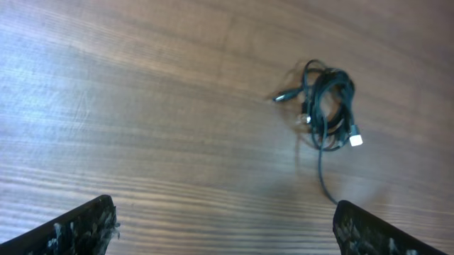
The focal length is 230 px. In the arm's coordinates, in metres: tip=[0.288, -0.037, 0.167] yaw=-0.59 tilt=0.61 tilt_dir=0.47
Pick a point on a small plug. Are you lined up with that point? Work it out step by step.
Small plug: pixel (355, 137)
Where the gripper would land if it went straight down: (175, 167)
Error right in the image ≈ 0.261 m
Error up in the image ≈ 0.039 m
Image right, in the arm's axes = (cos(yaw), sin(yaw)) = (cos(-0.59), sin(-0.59)) = (0.831, -0.556)
Image up, in the arm's axes = (-sin(yaw), cos(yaw)) = (0.556, 0.831)
Move = error right × image right + error up × image up = 0.261 × (0.831, -0.556) + 0.039 × (0.556, 0.831) = (0.239, -0.113) m
Goal = tip + move = (0.288, -0.037) + (0.239, -0.113) = (0.527, -0.150) m
Length of the move = √(0.239² + (-0.113)²) = 0.264 m
Lined up (within 0.02 m)? 0.264 ≥ 0.02, so no
